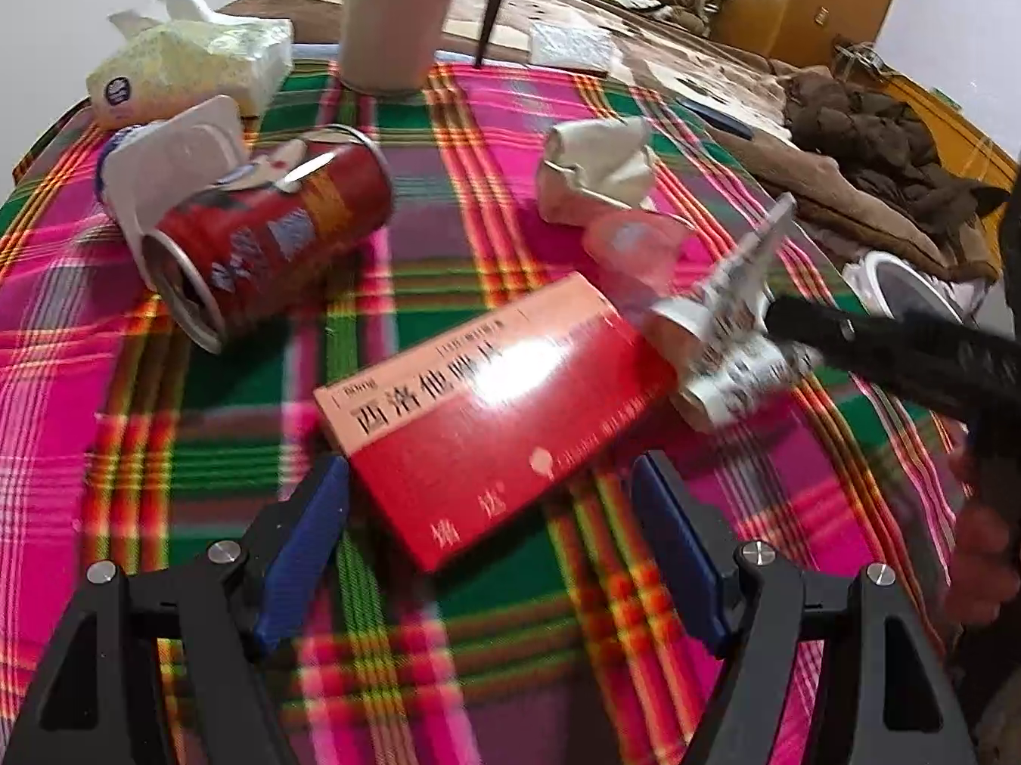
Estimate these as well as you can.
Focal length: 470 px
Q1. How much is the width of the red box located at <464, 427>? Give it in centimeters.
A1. Around 5.5 centimeters

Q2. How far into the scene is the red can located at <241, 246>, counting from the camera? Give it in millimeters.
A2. Around 120 millimeters

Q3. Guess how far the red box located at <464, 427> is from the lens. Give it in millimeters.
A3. Around 125 millimeters

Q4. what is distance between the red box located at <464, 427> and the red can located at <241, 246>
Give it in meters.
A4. Around 0.083 meters

